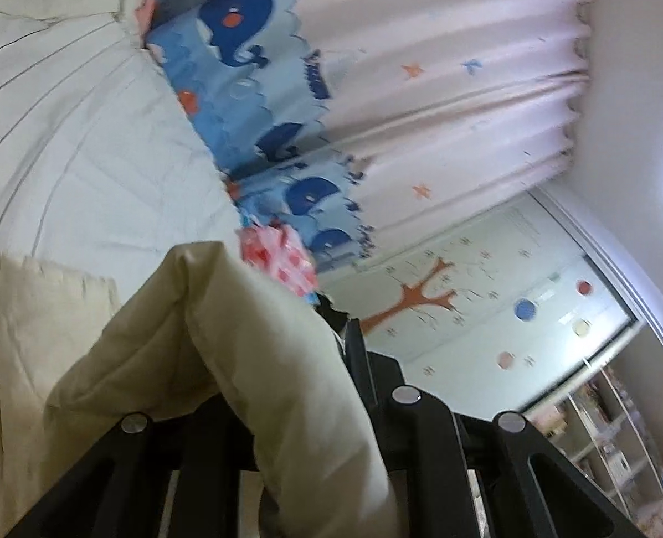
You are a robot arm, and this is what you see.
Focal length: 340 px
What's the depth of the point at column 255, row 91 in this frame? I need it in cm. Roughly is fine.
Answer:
101 centimeters
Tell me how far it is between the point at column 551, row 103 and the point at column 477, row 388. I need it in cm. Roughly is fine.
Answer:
164 centimeters
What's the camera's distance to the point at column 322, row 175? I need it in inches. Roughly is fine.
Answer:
50 inches
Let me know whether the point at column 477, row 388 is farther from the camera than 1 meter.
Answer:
Yes
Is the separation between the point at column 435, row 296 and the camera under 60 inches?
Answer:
No
